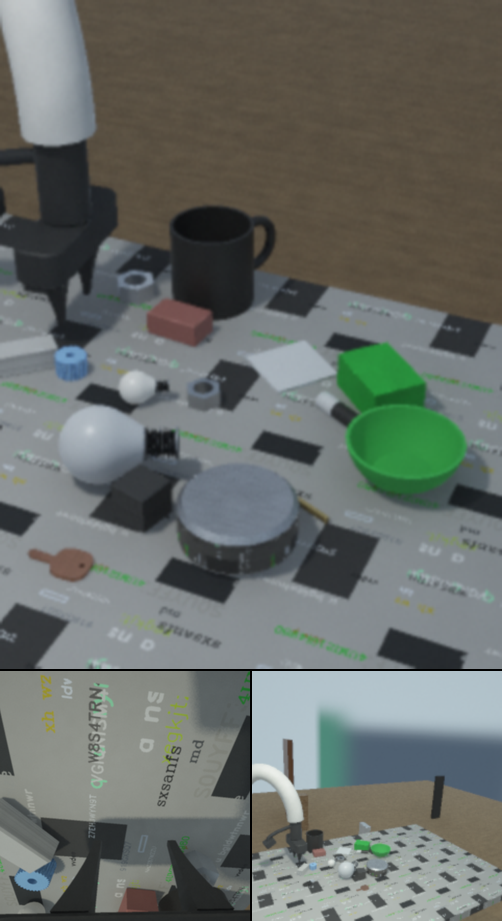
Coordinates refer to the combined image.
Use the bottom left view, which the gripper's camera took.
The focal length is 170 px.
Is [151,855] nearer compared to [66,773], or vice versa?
[66,773]

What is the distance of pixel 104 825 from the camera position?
5.20 inches

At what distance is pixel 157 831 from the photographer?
136 millimetres

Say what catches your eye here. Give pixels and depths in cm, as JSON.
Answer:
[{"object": "gear", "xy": [38, 874], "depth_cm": 13.4}, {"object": "bulb", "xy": [32, 908], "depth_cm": 17.1}, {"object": "block", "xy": [13, 836], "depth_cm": 11.0}]

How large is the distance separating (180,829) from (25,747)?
121 mm

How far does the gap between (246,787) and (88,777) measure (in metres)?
0.107

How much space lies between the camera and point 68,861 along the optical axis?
6.03 inches

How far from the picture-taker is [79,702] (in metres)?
0.090

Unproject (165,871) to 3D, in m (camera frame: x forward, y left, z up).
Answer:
(0.162, -0.038, -0.072)

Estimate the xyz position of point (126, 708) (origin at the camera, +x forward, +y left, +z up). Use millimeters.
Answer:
(91, -1, 46)

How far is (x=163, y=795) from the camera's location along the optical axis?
0.391 ft

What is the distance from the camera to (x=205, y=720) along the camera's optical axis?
95mm

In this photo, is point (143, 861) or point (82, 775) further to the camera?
point (143, 861)

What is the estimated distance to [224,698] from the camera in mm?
90

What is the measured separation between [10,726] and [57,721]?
27mm

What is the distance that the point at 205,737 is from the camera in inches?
3.92
